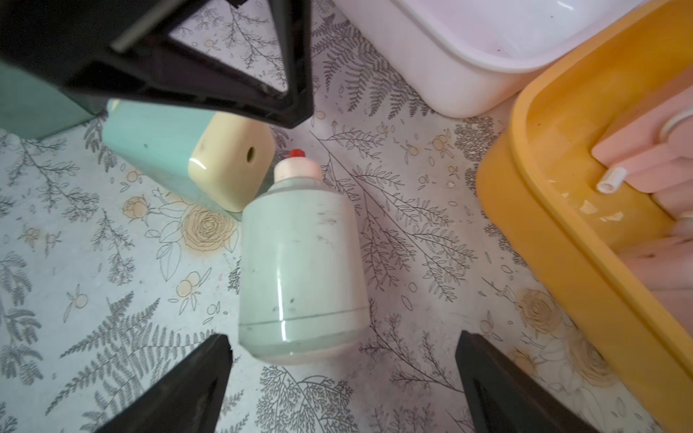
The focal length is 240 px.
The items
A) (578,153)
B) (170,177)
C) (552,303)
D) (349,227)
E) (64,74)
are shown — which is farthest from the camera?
(578,153)

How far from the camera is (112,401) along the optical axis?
0.147 metres

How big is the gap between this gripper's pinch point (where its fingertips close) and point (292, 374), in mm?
84

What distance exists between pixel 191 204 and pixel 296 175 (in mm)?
120

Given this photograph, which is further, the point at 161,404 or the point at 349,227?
the point at 349,227

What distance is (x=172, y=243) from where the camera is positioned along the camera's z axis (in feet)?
0.587

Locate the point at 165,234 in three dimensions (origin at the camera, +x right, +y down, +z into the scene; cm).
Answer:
(-13.1, 1.6, 18.0)

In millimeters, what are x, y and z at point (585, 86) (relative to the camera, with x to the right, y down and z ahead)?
(228, -110, 227)

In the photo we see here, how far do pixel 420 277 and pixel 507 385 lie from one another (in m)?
0.109

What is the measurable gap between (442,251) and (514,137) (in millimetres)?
87

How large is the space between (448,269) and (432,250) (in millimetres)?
17

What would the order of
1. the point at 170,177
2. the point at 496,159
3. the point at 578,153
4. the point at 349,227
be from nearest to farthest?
1. the point at 349,227
2. the point at 170,177
3. the point at 496,159
4. the point at 578,153

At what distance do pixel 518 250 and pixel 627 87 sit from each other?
0.212m

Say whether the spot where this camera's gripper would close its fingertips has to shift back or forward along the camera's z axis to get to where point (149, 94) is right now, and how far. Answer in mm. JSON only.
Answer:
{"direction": "back", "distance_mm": 22}

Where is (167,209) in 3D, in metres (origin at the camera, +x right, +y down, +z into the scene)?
(-0.134, -0.002, 0.187)

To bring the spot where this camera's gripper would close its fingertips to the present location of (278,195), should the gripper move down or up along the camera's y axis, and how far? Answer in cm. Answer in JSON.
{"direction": "up", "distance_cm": 5.7}

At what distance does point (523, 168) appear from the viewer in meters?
0.129

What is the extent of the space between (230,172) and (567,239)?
18.0 cm

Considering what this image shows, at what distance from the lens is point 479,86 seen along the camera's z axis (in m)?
0.174

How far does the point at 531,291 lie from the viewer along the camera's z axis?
0.591ft

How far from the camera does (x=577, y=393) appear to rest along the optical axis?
161mm

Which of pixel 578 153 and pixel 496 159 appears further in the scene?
pixel 578 153

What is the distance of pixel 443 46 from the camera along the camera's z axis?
163 mm

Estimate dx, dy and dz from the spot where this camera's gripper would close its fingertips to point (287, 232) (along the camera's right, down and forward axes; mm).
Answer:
(-23, -43, 2)

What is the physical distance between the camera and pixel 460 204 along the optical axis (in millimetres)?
199

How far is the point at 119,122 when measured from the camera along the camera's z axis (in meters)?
0.119

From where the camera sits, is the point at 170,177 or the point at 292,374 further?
the point at 292,374
